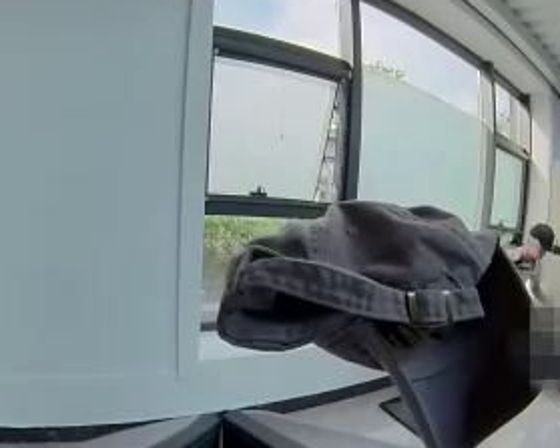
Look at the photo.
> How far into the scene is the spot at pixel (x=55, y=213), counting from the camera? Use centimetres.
92.6 centimetres
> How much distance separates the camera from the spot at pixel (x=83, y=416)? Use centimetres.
99.0 centimetres
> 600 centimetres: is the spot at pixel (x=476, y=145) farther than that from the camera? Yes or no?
No
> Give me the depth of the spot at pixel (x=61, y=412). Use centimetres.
94.2 centimetres
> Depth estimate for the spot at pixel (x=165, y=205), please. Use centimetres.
112.3 centimetres
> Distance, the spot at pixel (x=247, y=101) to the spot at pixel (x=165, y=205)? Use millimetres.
788 millimetres
